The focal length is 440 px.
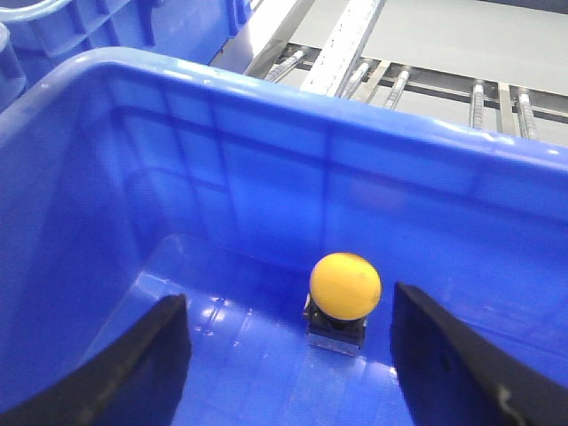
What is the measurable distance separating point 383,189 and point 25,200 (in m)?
0.177

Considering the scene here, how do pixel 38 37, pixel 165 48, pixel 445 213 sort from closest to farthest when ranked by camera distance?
pixel 445 213, pixel 38 37, pixel 165 48

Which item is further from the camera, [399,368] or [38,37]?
[38,37]

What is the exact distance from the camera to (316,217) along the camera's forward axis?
26.3 cm

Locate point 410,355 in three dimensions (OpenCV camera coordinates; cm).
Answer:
(3.0, 3.5, 10.2)

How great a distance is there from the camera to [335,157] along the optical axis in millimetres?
218

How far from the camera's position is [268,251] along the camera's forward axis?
319mm

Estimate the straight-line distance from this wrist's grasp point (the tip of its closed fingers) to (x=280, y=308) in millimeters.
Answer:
198

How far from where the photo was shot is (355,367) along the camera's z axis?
0.284m

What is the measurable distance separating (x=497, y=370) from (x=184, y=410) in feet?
0.795

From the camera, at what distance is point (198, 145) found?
0.253 meters

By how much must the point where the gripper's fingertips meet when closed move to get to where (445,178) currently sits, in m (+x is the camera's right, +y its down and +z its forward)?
(0.073, -0.043, 0.085)

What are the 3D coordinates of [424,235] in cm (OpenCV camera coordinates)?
(7.8, 1.8, 23.8)

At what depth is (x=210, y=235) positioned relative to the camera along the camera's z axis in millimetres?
333

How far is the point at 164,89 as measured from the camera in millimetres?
229

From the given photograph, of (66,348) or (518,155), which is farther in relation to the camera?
(66,348)

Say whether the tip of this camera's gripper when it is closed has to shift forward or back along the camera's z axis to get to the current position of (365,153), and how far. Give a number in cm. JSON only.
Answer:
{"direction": "forward", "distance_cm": 9.2}

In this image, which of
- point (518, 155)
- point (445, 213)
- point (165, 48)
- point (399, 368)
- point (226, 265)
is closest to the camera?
point (399, 368)

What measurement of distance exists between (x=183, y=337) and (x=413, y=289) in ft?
0.193

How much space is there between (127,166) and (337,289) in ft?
0.497

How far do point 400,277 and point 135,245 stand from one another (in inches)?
7.32

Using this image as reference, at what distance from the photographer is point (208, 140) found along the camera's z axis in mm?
246

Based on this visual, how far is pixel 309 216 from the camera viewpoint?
0.265 m

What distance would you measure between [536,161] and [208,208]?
0.199 meters

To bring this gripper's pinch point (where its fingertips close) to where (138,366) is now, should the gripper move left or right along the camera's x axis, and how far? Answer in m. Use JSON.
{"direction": "left", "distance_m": 0.029}

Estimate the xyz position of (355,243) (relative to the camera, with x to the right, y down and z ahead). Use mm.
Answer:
(46, 25, 269)

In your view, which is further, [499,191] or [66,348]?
[66,348]
